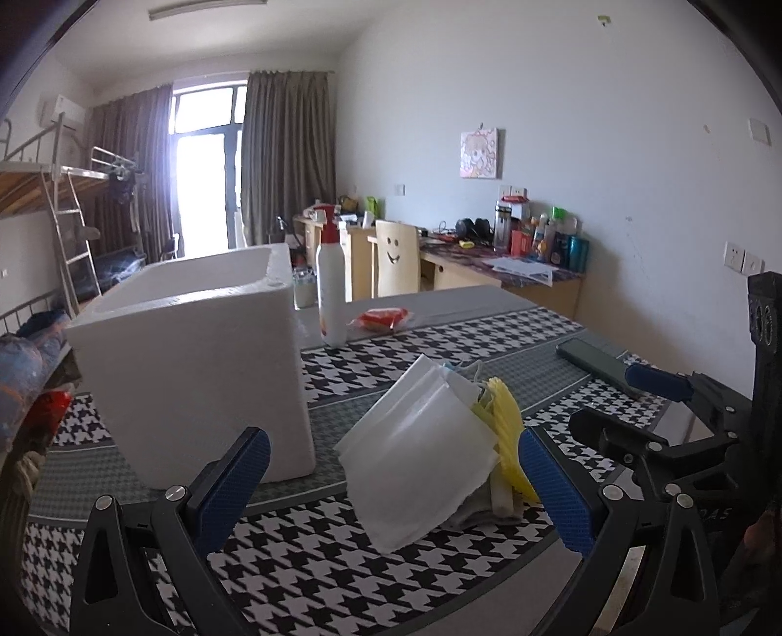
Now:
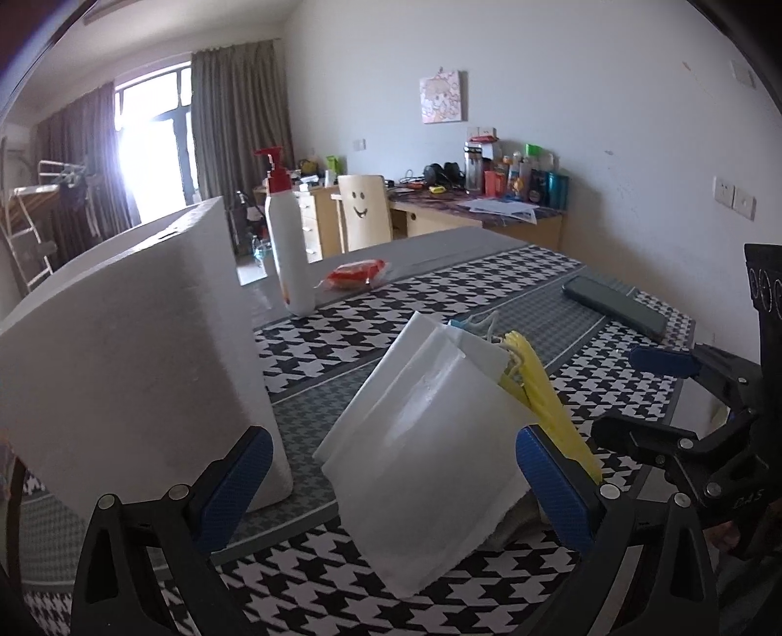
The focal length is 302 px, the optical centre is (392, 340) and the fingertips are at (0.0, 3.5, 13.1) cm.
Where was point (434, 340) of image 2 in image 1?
[430, 375]
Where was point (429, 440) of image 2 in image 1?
[416, 441]
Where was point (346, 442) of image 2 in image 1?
[358, 443]
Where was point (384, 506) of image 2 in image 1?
[380, 484]
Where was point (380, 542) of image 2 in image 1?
[373, 512]
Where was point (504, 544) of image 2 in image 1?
[463, 525]
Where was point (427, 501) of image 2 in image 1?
[411, 483]
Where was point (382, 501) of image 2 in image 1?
[380, 481]
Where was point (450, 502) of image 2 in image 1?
[427, 486]
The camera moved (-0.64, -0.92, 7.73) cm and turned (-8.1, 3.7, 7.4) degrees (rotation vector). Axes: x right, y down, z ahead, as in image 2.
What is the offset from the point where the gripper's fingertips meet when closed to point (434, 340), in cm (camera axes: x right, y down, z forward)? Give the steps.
In image 1: (430, 375)
Lens distortion: small
Corrected for the turn = (430, 375) rotated by (8.1, -3.7, -7.4) degrees = (412, 328)
Shift in x = 412 - 434 = -22 px
Pixels from centre = 412 - 392 = 20 px
Depth = (focal length * move right - pixels from centre * move ahead) / shift = (302 * (-0.64) - 20 * 7.73) / (-22) = (-193.28 - 154.6) / (-22) = -347.88 / (-22) = 15.8 cm
Right of the camera = (x - centre x) * depth / focal length = (434 - 392) * 15.8 / 302 = 2.2 cm
Down from the camera = (y - centre y) * depth / focal length = (340 - 340) * 15.8 / 302 = 0.0 cm
Offset = (right, down, depth) - fingertips = (2.2, 0.0, 15.8) - (0.0, 3.5, 13.1) = (2.2, -3.5, 2.7) cm
Would the fingertips close on that exact spot? no
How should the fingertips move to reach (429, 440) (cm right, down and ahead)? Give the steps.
In image 1: (416, 441)
Lens distortion: small
Corrected for the turn = (416, 441) rotated by (8.1, -3.7, -7.4) degrees = (406, 393)
Shift in y = 393 - 440 = -47 px
Pixels from centre = 393 - 340 = 53 px
Depth = (focal length * move down - pixels from centre * move ahead) / shift = (302 * (-0.92) - 53 * 7.73) / (-47) = (-277.84 - 409.69) / (-47) = -687.53 / (-47) = 14.6 cm
Right of the camera ~ 1.8 cm
Down from the camera ~ 5.0 cm
Offset = (right, down, depth) - fingertips = (1.8, 5.0, 14.6) - (0.0, 3.5, 13.1) = (1.8, 1.5, 1.5) cm
Would the fingertips close on that exact spot? no
